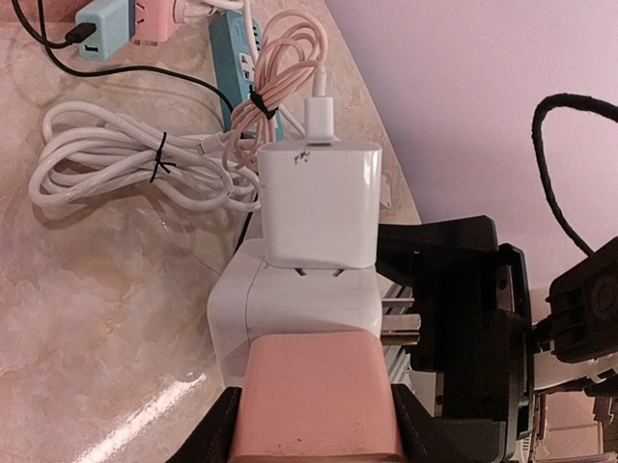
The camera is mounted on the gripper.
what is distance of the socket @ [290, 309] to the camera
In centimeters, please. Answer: 10.3
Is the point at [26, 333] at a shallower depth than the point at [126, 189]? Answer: yep
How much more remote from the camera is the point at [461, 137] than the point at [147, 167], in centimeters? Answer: 39.4
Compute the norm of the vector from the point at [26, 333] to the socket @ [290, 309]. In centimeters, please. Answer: 17.4
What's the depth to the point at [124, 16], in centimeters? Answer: 18.3
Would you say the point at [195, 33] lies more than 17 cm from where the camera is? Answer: yep
